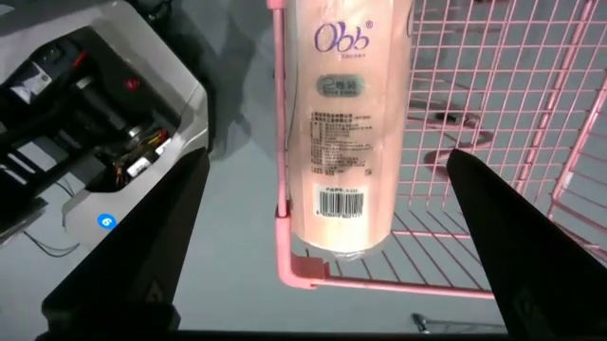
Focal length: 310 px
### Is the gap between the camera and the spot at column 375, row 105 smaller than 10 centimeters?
No

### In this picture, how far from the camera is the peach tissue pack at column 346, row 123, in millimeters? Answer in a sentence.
The peach tissue pack at column 346, row 123 appears at a camera distance of 187 millimeters.

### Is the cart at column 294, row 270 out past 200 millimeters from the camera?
Yes

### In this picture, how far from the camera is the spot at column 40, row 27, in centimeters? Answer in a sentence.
The estimated depth of the spot at column 40, row 27 from the camera is 60.8 centimeters.

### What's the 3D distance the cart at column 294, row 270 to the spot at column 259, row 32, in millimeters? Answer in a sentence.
The spot at column 259, row 32 lies at a distance from the cart at column 294, row 270 of about 618 millimeters.

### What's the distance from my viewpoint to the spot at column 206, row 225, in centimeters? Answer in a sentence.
The camera is separated from the spot at column 206, row 225 by 102.5 centimeters.

